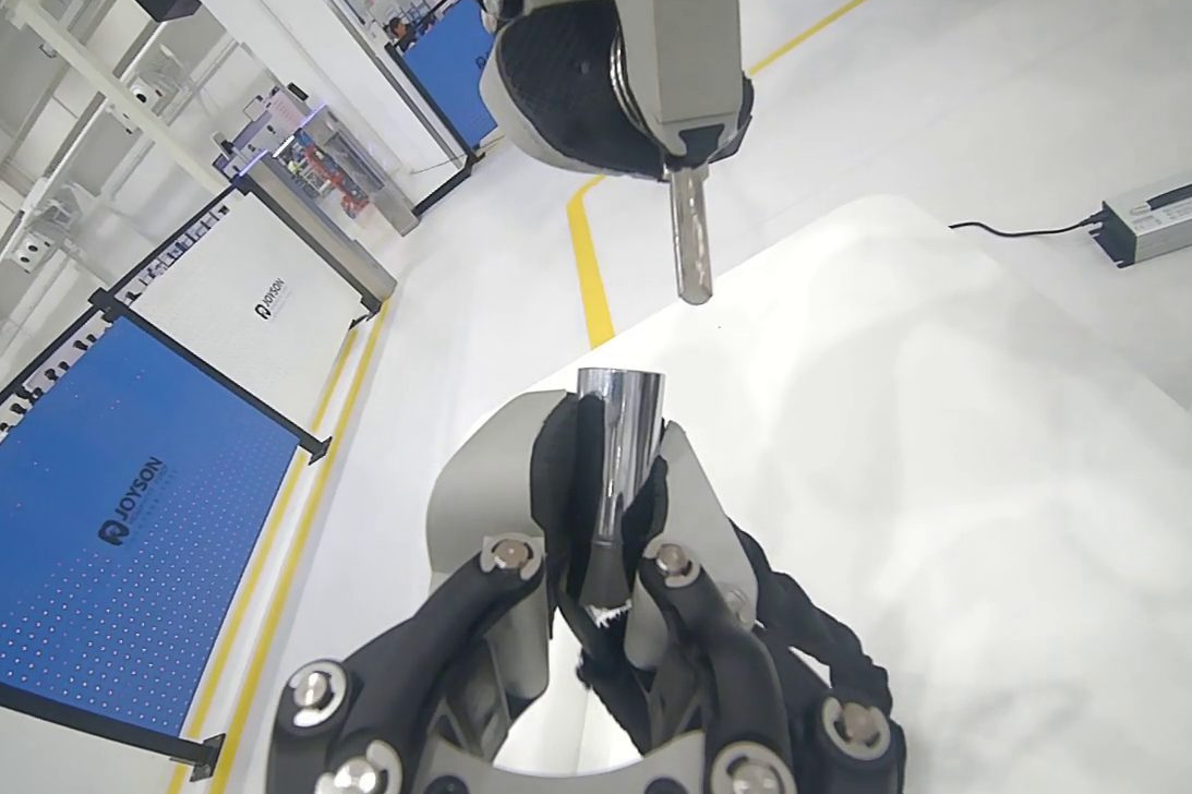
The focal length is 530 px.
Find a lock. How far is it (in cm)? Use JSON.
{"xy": [621, 434], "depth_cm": 10.4}
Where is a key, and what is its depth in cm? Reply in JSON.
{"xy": [691, 233], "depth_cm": 10.8}
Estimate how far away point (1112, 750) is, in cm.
22.2
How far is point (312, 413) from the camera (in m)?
2.98
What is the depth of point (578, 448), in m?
0.11
